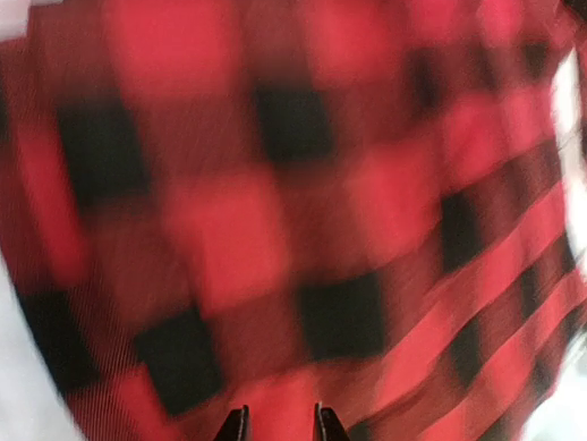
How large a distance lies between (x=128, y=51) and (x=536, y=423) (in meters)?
0.443

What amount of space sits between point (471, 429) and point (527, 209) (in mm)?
159

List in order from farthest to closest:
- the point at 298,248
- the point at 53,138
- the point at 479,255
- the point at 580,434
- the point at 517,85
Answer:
the point at 580,434, the point at 517,85, the point at 479,255, the point at 298,248, the point at 53,138

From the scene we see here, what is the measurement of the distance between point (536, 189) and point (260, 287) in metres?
0.232

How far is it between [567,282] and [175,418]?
351 millimetres

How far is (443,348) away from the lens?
19.1 centimetres

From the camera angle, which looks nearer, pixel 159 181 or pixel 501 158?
pixel 159 181

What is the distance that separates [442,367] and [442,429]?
4.6 cm

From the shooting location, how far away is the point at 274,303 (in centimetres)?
13.9

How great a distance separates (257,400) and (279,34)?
14.2 cm

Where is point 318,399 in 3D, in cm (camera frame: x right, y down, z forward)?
(1.1, 7.6, 15.0)

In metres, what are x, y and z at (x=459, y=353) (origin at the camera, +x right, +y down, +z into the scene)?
(0.098, 0.077, 0.201)

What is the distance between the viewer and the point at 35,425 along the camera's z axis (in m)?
0.098

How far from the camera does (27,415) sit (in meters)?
0.097

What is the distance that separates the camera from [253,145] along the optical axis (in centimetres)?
13.2

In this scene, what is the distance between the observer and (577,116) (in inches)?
12.53

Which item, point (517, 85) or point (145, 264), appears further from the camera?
point (517, 85)

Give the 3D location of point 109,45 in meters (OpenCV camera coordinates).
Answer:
(-0.059, -0.057, 0.105)

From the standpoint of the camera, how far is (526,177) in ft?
0.786

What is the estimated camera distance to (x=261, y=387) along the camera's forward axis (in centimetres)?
13.6

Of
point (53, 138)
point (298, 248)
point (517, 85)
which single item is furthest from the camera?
point (517, 85)

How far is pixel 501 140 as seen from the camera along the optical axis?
0.220 m

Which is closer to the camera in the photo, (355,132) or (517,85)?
(355,132)
